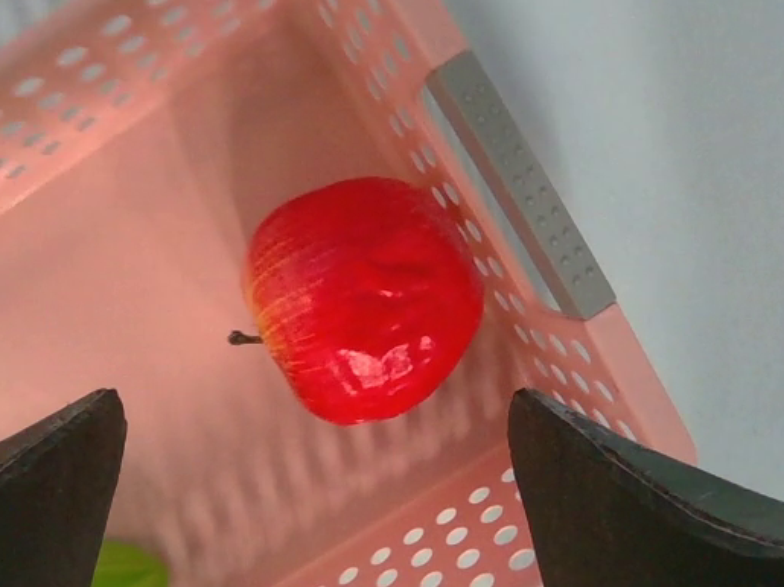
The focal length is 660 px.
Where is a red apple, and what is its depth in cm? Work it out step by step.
Pixel: (360, 283)
Endpoints: (271, 215), (449, 373)
Size in pixels = √((449 - 271)² + (373 - 215)²) = 238 px
Real size ≈ 7.3 cm
Depth = focal length · real size / size in pixels = 660 · 7.3 / 238 = 20.2 cm
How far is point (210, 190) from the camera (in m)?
0.252
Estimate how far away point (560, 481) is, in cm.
11.9
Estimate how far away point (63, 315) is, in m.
0.257
